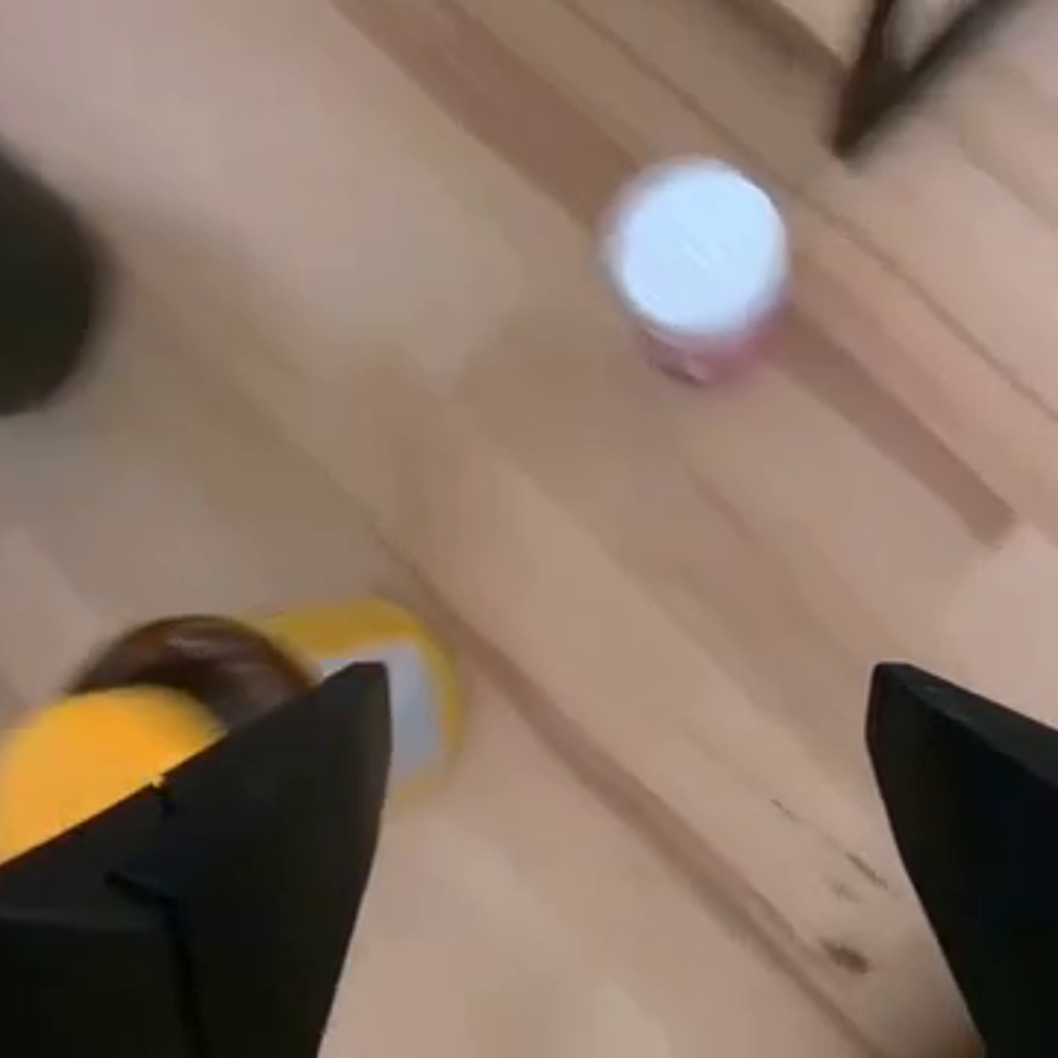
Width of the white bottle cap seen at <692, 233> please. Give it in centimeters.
Around 4.1 cm
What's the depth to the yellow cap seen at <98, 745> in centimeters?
Around 17.5 cm
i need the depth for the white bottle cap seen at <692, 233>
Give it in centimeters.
Around 21.4 cm
